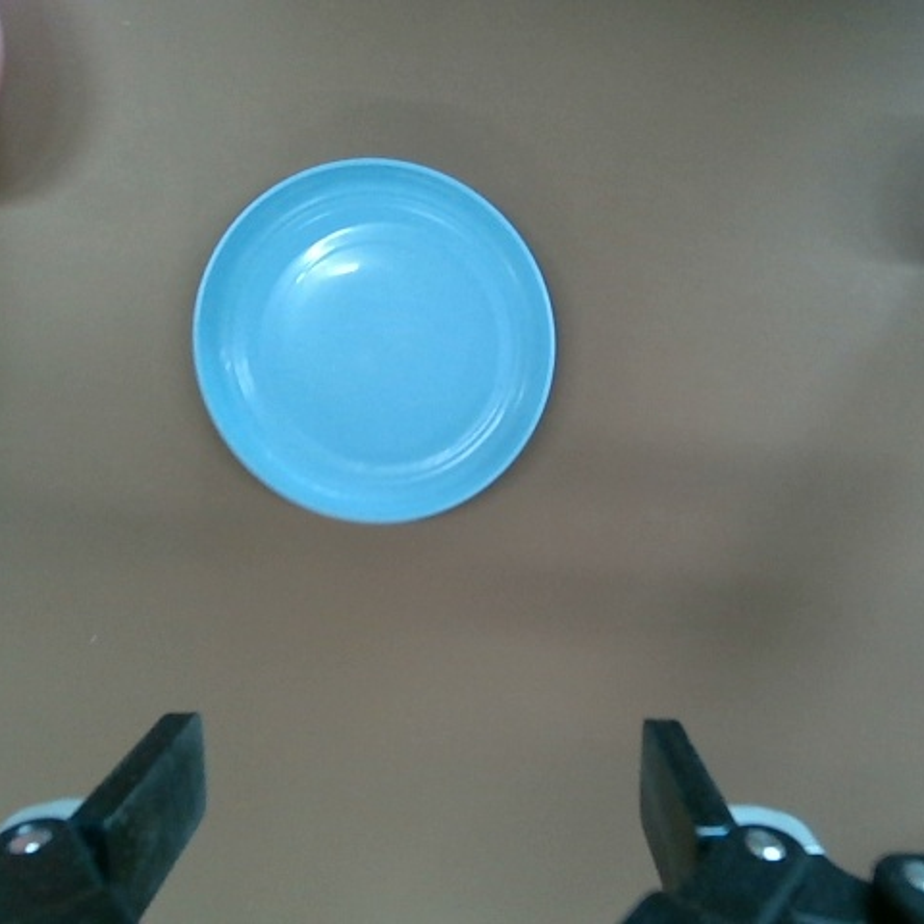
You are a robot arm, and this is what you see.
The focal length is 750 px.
Query: alignment move for the blue plate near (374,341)?
Result: Relative to where the gripper currently aims, the blue plate lies 46 millimeters left and 99 millimeters up.
Query: What's the camera depth reading for the blue plate?
Result: The distance from the camera to the blue plate is 429 millimeters.
